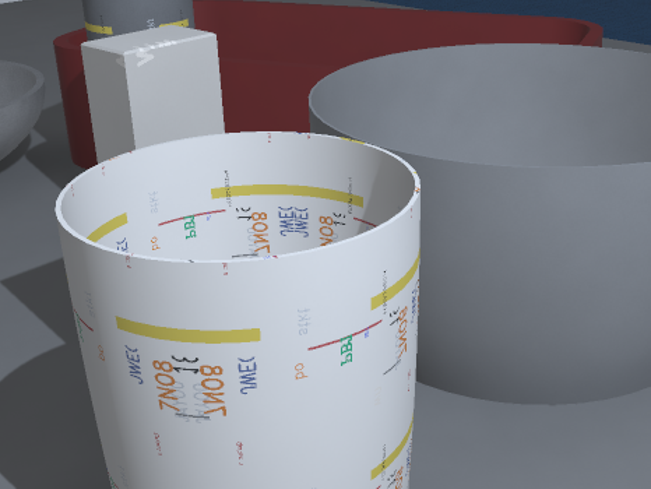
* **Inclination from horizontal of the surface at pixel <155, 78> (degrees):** 90 degrees
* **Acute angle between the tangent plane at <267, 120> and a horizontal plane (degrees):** 90 degrees
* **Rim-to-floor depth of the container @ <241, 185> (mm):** 113 mm
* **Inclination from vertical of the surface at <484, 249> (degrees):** 4 degrees
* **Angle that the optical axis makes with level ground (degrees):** 24 degrees
